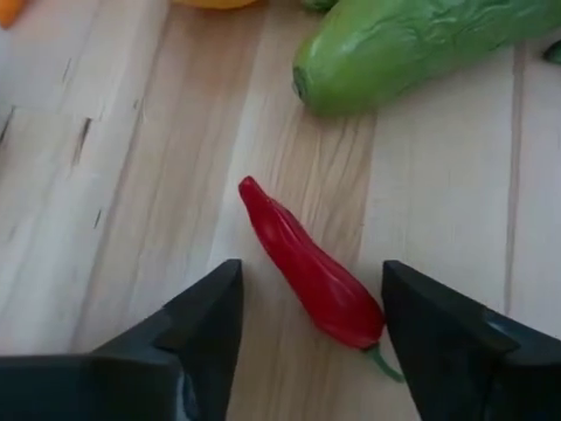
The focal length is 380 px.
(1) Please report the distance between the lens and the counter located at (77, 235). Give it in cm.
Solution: 11.5
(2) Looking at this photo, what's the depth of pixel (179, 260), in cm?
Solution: 11.3
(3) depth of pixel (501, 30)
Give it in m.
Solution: 0.102
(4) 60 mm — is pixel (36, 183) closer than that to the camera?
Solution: nope
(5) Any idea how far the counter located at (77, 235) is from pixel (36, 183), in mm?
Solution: 23
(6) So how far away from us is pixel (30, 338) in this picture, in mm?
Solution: 107
